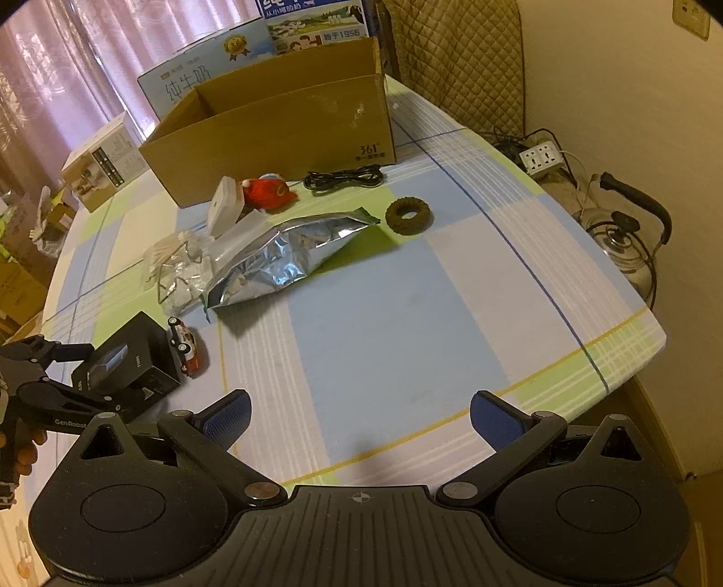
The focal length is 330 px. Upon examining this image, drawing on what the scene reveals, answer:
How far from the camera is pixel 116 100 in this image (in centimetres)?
100.9

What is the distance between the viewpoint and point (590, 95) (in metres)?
0.55

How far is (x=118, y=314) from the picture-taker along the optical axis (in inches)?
14.68

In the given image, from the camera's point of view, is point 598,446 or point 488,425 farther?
point 488,425

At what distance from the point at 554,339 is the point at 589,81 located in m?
0.76

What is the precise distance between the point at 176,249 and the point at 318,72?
36.9 cm

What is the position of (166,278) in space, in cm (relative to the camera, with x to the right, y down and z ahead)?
(-23.2, -4.1, 35.5)

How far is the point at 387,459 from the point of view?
227mm

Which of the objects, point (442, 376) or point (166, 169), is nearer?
point (442, 376)

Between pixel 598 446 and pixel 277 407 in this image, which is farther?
pixel 277 407

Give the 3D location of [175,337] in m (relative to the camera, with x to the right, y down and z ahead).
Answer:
(-0.178, 0.024, 0.291)

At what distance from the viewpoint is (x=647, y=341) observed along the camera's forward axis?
0.720 ft

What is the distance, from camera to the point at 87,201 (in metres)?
0.54

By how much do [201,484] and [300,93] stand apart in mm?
379

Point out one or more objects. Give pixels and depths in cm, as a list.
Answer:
- open cardboard box (271, 136): 36.1 cm
- toy car (185, 346): 28.3 cm
- white night light (224, 206): 35.6 cm
- kettle (628, 239): 44.3 cm

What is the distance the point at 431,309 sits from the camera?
28.6 centimetres

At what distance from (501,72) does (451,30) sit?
206mm

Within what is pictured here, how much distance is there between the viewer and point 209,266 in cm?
35.7
